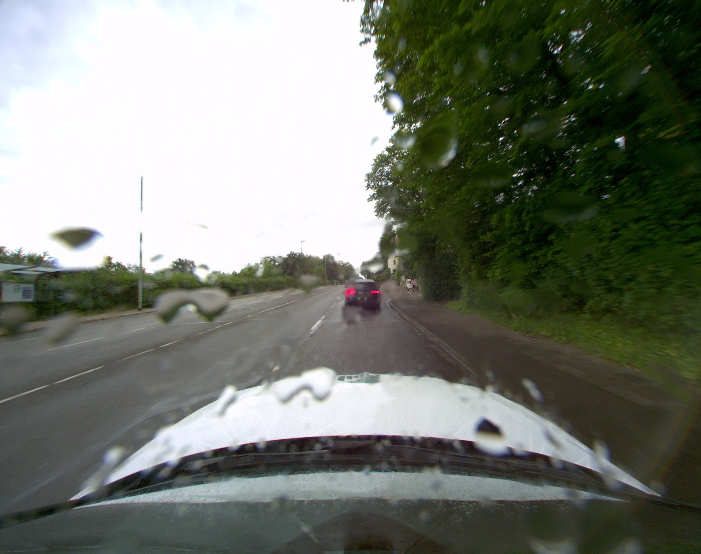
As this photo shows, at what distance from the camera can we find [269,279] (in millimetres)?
44718

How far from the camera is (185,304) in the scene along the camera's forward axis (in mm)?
23230

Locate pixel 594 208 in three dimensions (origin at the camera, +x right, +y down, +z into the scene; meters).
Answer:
(3.91, -1.08, 4.30)

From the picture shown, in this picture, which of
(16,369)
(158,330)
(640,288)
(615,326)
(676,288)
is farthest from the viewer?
(158,330)

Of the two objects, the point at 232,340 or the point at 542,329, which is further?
the point at 232,340

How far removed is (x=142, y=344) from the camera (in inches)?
265

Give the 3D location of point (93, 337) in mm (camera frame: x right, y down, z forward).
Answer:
(-8560, 2014, 8580)

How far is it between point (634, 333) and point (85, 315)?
2368 centimetres

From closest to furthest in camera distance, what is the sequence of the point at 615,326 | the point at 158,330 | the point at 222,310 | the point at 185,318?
the point at 615,326 < the point at 158,330 < the point at 185,318 < the point at 222,310

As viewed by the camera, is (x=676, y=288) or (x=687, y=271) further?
(x=676, y=288)

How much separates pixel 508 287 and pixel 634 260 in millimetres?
3998

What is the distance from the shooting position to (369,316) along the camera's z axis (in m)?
12.4

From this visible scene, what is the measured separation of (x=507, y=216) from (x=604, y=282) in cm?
200

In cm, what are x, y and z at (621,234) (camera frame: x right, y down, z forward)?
(380, -57, 375)

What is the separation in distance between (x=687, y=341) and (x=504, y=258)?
417 centimetres

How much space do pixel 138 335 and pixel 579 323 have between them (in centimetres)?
1173

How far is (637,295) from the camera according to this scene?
365cm

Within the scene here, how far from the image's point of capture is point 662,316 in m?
3.29

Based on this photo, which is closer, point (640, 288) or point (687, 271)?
point (687, 271)

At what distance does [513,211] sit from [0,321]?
21248 millimetres

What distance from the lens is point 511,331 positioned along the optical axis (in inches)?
248

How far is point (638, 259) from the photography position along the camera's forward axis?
356 centimetres

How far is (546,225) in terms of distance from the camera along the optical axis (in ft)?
21.0
